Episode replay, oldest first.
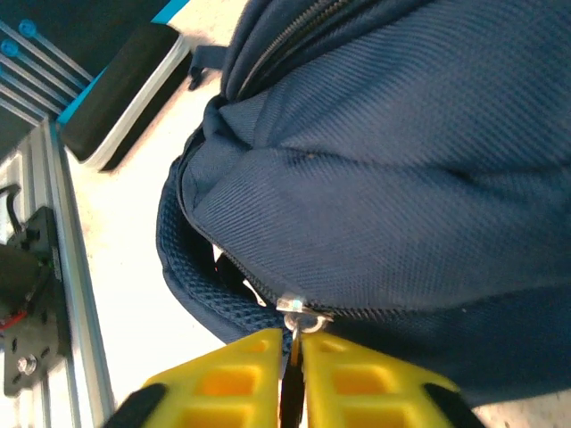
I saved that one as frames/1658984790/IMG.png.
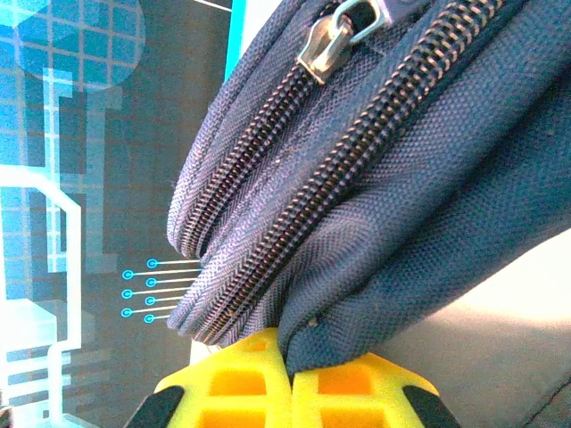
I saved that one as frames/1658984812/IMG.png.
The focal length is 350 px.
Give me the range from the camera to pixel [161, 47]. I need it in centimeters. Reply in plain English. Pixel [161, 47] has a depth from the camera of 52.2 centimeters.
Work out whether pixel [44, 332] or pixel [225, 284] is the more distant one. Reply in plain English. In terms of distance to the camera, between pixel [44, 332] and pixel [225, 284] the larger belongs to pixel [44, 332].
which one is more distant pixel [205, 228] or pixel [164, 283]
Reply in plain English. When pixel [205, 228] and pixel [164, 283] are compared by camera distance, the farther is pixel [164, 283].
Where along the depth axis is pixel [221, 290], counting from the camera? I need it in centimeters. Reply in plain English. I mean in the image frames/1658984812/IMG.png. The distance from the camera to pixel [221, 290] is 8.4 centimeters.
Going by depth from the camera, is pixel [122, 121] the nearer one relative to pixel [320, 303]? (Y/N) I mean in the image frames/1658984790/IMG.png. N
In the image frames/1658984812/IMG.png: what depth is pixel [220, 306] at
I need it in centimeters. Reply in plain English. Seen from the camera, pixel [220, 306] lies at a depth of 8.6 centimeters.
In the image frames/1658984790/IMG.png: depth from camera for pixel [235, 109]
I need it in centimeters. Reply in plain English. Measured from the camera, pixel [235, 109] is 11.5 centimeters away.
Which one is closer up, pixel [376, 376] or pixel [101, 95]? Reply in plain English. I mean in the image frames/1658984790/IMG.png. Between pixel [376, 376] and pixel [101, 95], the one closer to the camera is pixel [376, 376].
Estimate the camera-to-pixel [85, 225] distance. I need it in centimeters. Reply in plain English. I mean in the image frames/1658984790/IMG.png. The depth of pixel [85, 225] is 35.6 centimeters.
